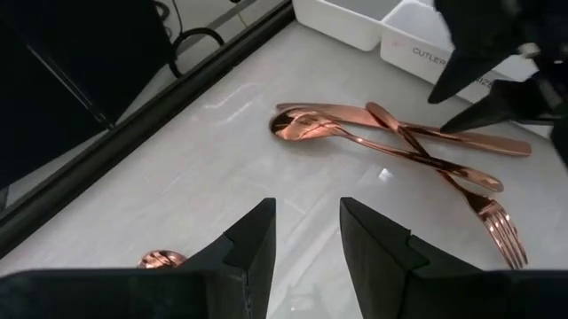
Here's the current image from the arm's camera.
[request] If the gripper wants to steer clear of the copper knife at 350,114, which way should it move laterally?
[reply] Left.
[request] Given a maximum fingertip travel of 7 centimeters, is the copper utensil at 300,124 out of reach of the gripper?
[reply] Yes.
